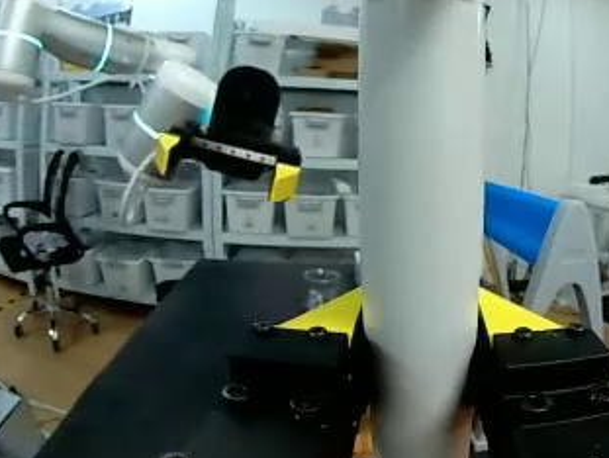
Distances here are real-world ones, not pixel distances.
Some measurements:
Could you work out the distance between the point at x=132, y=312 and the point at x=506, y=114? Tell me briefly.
My estimate is 2.80 m.
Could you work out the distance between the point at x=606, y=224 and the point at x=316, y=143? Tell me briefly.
My estimate is 2.27 m.
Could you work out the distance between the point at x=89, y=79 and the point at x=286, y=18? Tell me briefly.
My estimate is 1.34 m.
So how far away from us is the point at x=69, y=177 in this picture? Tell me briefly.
I'd say 1.85 m.
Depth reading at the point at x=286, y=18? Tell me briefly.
It's 2.45 m away.
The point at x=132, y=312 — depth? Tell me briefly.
Somewhere near 2.38 m.
